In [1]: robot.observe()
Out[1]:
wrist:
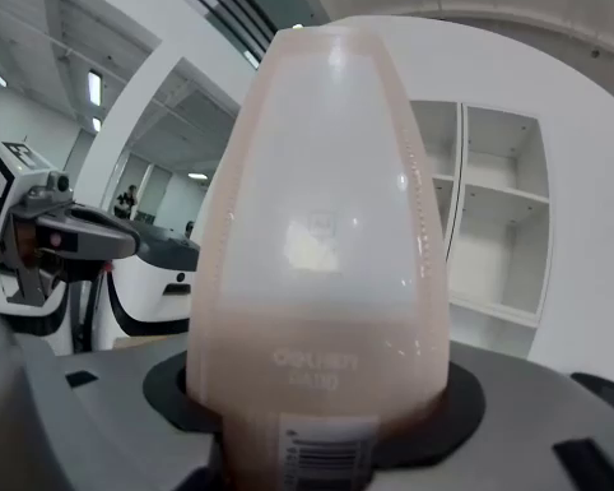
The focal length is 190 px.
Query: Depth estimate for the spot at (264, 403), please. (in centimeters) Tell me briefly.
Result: 6.4 cm or so.
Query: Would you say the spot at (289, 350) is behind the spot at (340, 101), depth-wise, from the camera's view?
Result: no
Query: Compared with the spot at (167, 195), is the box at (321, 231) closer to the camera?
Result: yes
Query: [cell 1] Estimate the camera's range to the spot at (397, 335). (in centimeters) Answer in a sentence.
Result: I'd estimate 6.9 cm.
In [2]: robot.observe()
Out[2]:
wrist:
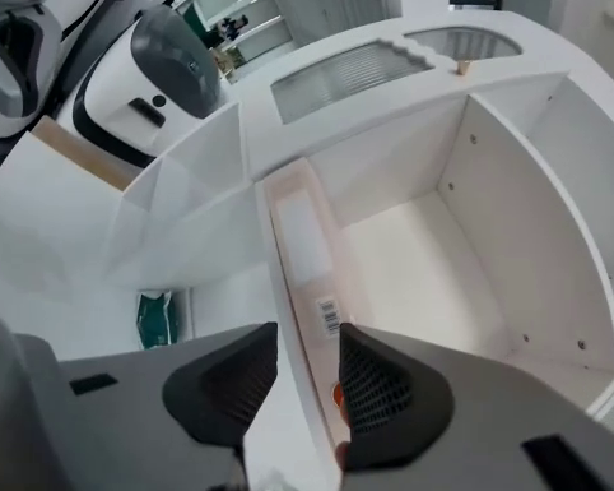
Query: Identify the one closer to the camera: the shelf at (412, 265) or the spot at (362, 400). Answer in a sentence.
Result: The spot at (362, 400) is the nearer one.
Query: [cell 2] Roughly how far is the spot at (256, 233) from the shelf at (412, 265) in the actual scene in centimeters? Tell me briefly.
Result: ~29.6 cm
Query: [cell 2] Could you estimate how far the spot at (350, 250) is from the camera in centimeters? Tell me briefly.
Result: Depth: 39.1 cm.
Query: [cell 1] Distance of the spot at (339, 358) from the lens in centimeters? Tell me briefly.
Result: 6.7 cm.
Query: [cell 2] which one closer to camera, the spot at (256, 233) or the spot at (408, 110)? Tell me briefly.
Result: Going with the spot at (408, 110).
